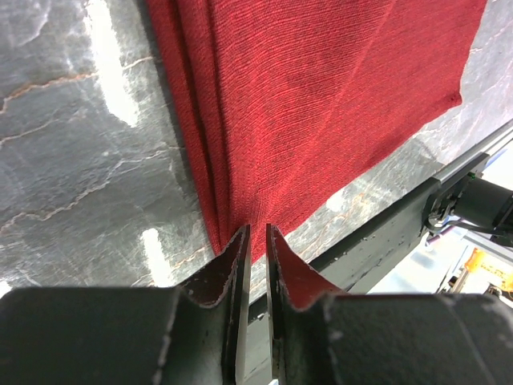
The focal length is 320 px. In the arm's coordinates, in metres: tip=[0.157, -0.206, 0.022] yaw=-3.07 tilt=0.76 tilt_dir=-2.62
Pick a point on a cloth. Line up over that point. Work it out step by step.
Cloth: pixel (296, 94)
Where the gripper would land: (246, 224)
Offset right in the image ~ 0.033 m
Offset up in the image ~ 0.058 m
Image right, in the arm's axes = (cos(yaw), sin(yaw)) = (cos(-3.07), sin(-3.07)) = (-0.997, -0.072)
Image up, in the arm's axes = (-sin(yaw), cos(yaw)) = (0.072, -0.997)
Move = offset right * image right + offset up * image up = 0.033 * (-0.997, -0.072) + 0.058 * (0.072, -0.997) = (-0.029, -0.060) m
Goal = tip + move = (0.157, -0.206) + (-0.029, -0.060) = (0.128, -0.266) m
Distance to move = sqrt((-0.029)**2 + (-0.060)**2) = 0.067 m
Lined up before moving (within 0.02 m)? 0.067 >= 0.02, so no
